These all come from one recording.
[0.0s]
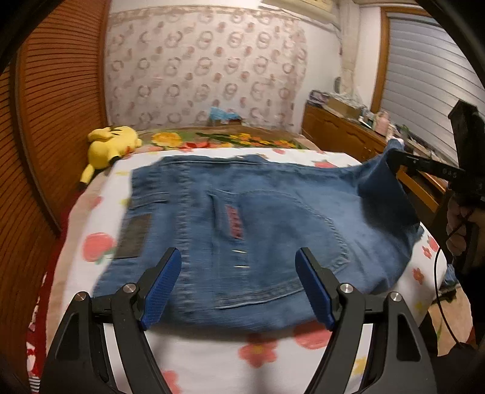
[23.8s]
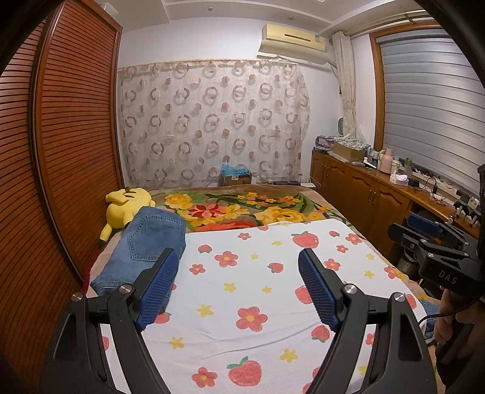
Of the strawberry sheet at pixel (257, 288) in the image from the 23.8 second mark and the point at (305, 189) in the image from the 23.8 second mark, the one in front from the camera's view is the strawberry sheet at pixel (257, 288) in the image from the 23.8 second mark.
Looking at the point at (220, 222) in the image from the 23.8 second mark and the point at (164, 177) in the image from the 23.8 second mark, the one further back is the point at (164, 177) in the image from the 23.8 second mark.
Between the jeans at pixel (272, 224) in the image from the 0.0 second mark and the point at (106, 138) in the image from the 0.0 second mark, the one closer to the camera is the jeans at pixel (272, 224) in the image from the 0.0 second mark.
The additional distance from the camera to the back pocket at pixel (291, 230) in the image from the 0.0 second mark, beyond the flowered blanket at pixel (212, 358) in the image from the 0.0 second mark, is 9 cm.
